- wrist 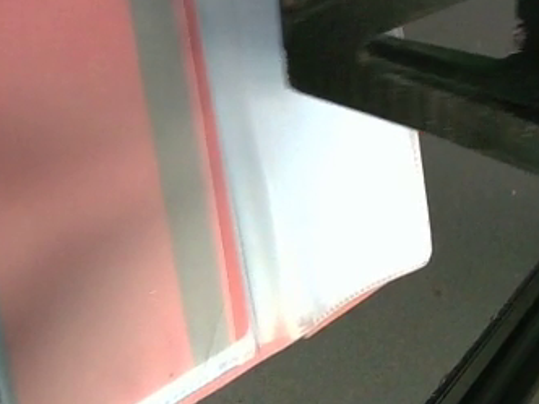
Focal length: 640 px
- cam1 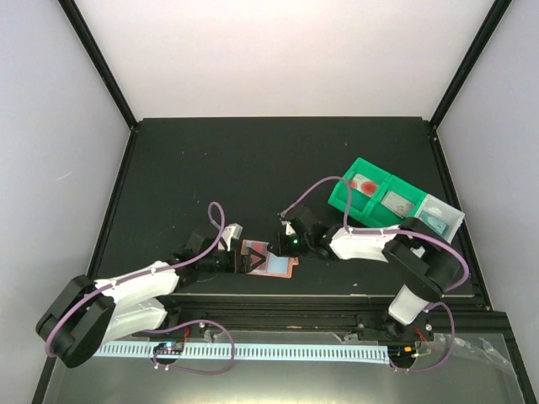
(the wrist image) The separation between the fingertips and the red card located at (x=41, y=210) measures 4.5 centimeters.
